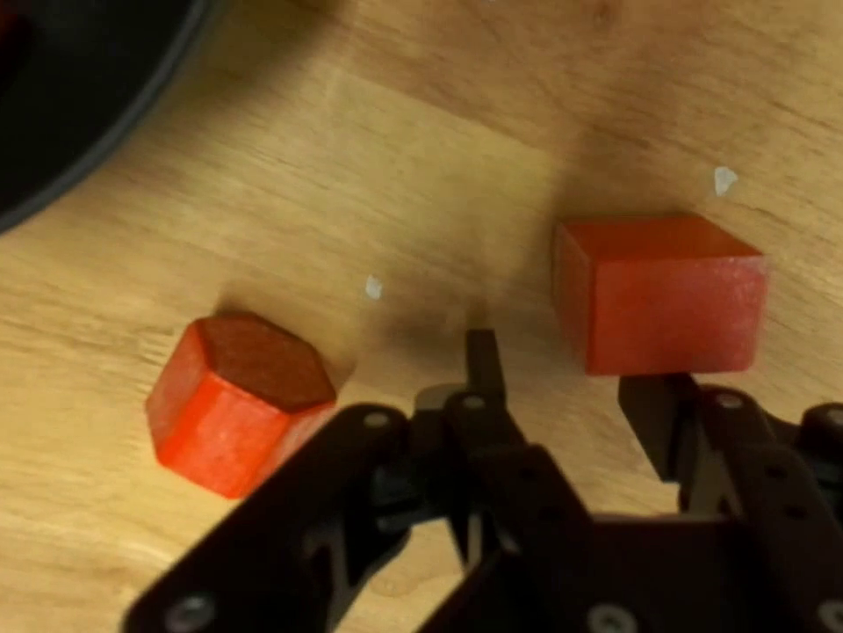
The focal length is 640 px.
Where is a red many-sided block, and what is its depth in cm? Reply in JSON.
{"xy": [658, 275], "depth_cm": 12.7}
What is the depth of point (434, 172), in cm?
15.8
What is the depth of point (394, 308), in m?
0.17
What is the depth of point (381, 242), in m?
0.16
